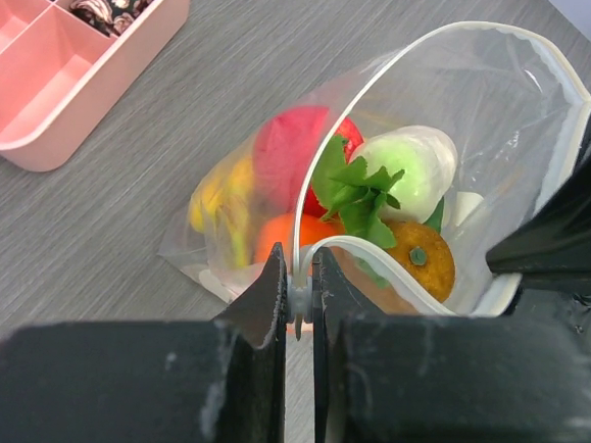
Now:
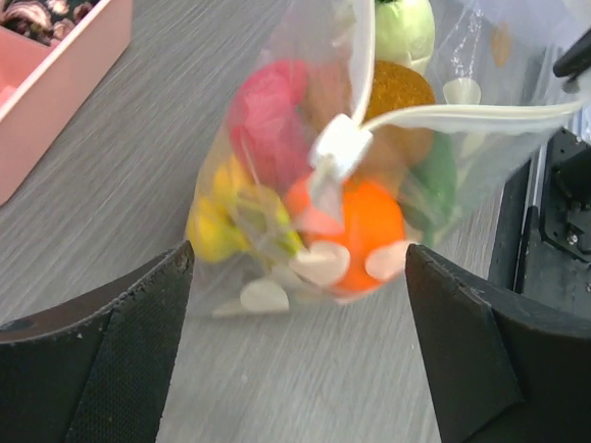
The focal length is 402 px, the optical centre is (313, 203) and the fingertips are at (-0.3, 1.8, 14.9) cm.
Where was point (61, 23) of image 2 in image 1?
[121, 18]
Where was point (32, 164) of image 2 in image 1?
[88, 132]
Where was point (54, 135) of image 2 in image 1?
[109, 107]
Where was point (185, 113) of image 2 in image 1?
[225, 98]
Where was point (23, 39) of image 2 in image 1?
[89, 27]
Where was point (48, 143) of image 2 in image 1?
[103, 114]
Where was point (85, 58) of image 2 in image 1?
[140, 45]
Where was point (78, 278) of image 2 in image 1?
[112, 238]
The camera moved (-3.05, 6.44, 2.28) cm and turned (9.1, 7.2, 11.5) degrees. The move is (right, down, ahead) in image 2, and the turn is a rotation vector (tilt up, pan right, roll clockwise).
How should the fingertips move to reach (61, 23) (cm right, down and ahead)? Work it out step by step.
Match in image 1: (121, 18)
Lens distortion: small
With the camera's turn undone = (121, 18) rotated by (-9.1, -7.2, -11.5) degrees = (39, 127)
Parallax in y = 127 - 23 = 104 px
Pixels from centre = 127 - 203 = -76 px
Depth = (focal length × move down - pixels from centre × move ahead) / parallax = (402 × 6.44 - (-76) × 2.28) / 104 = (2588.88 - (-173.28)) / 104 = 2762.16 / 104 = 26.6 cm
Right of the camera ≈ -16.9 cm
Down from the camera ≈ -12.0 cm
From the fingertips = (right, down, depth) - fingertips = (-16.9, -12.0, 26.6) - (-0.3, 1.8, 14.9) = (-16.6, -13.8, 11.7) cm
Between the fingers? no
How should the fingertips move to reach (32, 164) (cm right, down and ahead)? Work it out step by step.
Match in image 1: (88, 132)
Lens distortion: small
With the camera's turn undone = (88, 132) rotated by (-9.1, -7.2, -11.5) degrees = (14, 248)
Parallax in y = 248 - 164 = 84 px
Pixels from centre = 248 - 203 = 45 px
Depth = (focal length × move down - pixels from centre × move ahead) / parallax = (402 × 6.44 - 45 × 2.28) / 84 = (2588.88 - 102.6) / 84 = 2486.28 / 84 = 29.6 cm
Right of the camera ≈ -21.0 cm
Down from the camera ≈ -2.9 cm
From the fingertips = (right, down, depth) - fingertips = (-21.0, -2.9, 29.6) - (-0.3, 1.8, 14.9) = (-20.7, -4.7, 14.7) cm
Between the fingers? no
